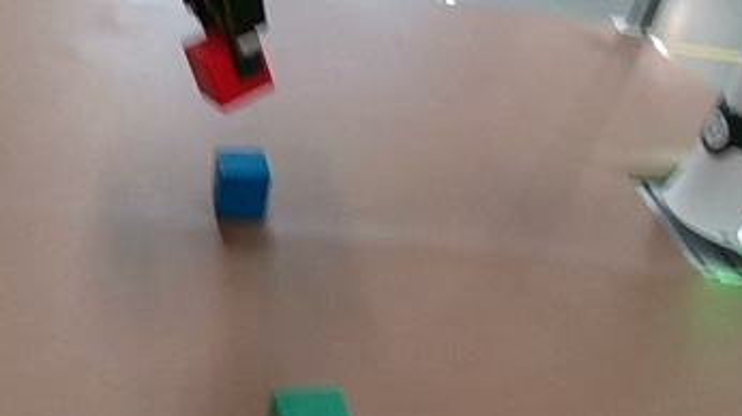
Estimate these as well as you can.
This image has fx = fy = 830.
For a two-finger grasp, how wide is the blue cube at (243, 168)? 5.2 centimetres.
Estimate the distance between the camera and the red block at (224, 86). 62.9 centimetres.
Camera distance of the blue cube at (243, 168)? 80.2 centimetres.
